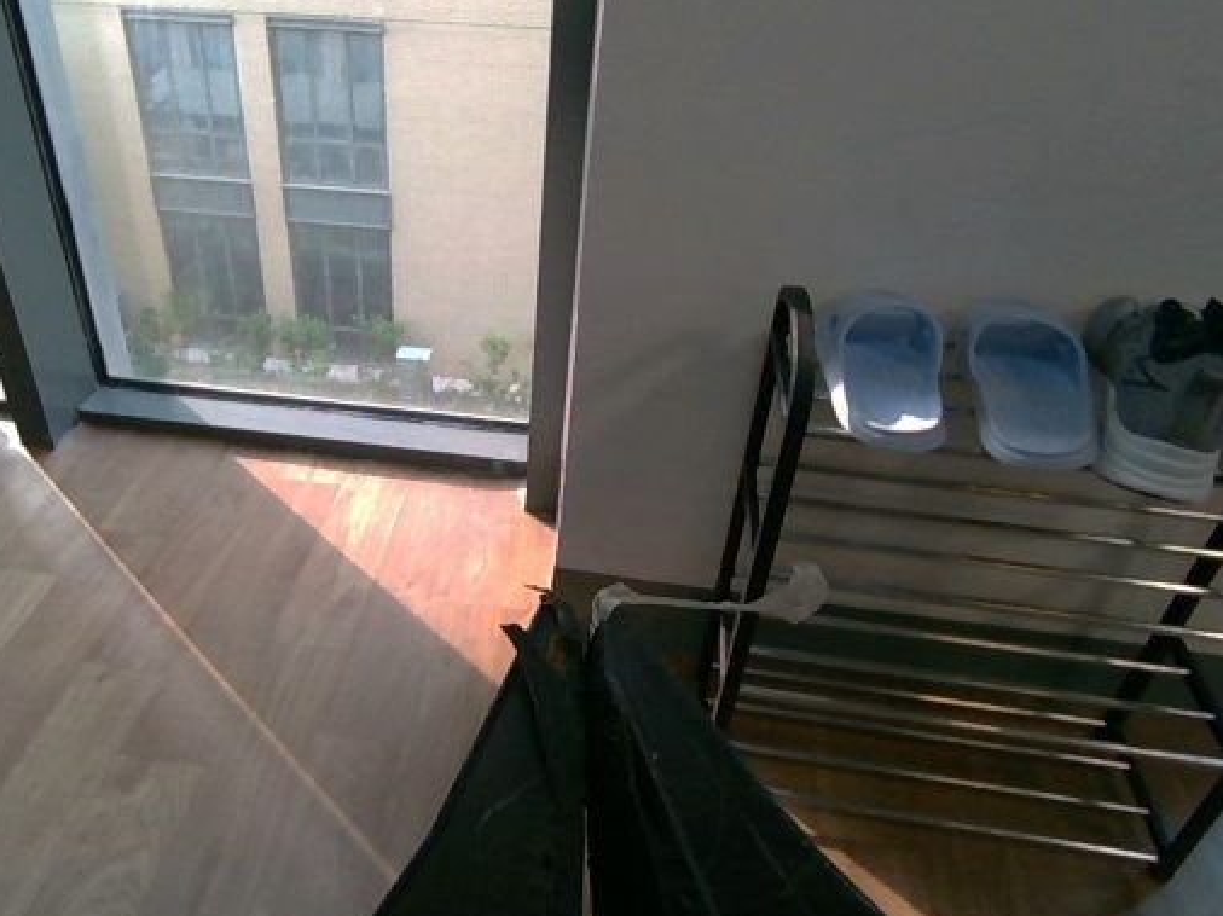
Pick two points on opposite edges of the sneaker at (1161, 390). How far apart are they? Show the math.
True span: about 15.5 cm
Endpoints: (1156, 495), (1166, 302)
Span in the image = sqrt((1166 - 1156)^2 + (495 - 302)^2) = 193 px
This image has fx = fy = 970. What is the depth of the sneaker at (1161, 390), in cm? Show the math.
Depth = focal length * true span / span in the image = 970 * 15.5 / 193 = 77.9 cm
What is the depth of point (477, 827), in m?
0.069
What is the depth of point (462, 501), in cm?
147.6
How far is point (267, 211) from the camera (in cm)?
149.2
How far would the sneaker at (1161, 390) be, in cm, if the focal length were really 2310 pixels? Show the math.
Depth = focal length * true span / span in the image = 2310 * 15.5 / 193 = 185.5 cm
